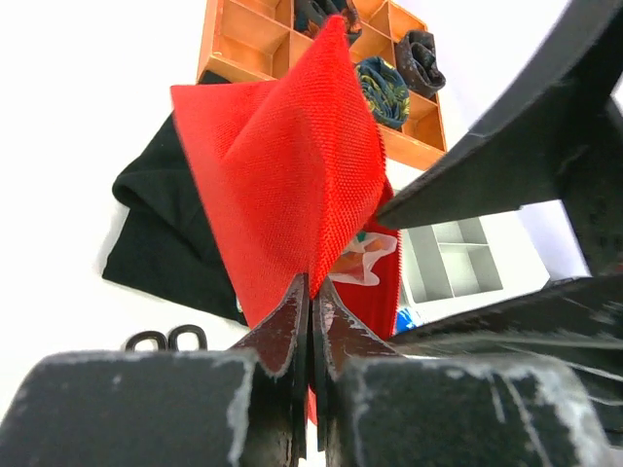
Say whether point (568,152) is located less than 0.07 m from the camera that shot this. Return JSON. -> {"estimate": false}
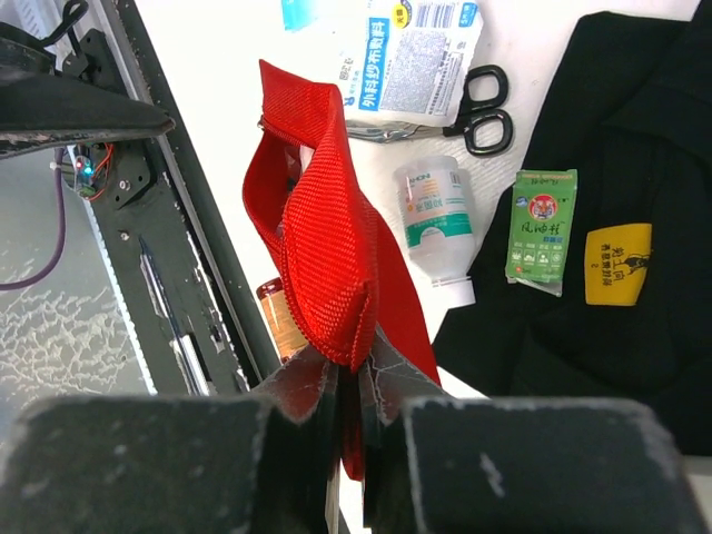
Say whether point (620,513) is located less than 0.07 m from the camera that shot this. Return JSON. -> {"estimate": true}
